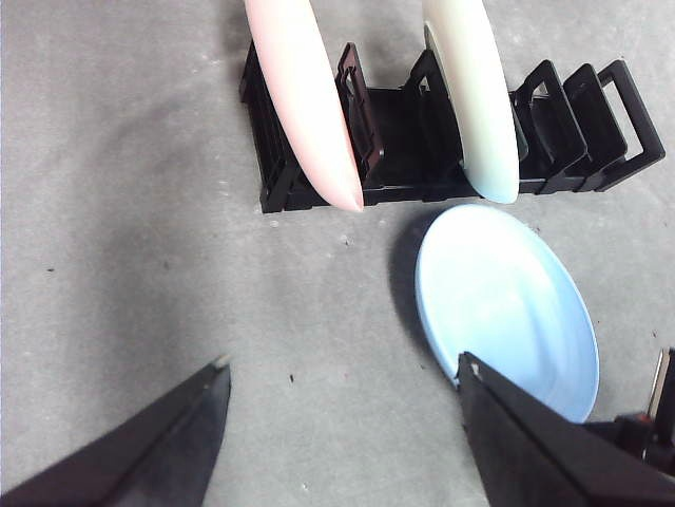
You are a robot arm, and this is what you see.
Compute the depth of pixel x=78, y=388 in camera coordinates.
30.8 cm
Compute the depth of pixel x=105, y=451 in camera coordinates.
8.0 cm
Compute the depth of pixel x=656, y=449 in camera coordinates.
29.0 cm
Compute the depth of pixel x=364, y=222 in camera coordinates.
42.7 cm
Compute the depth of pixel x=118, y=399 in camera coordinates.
31.3 cm
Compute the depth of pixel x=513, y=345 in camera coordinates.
43.5 cm
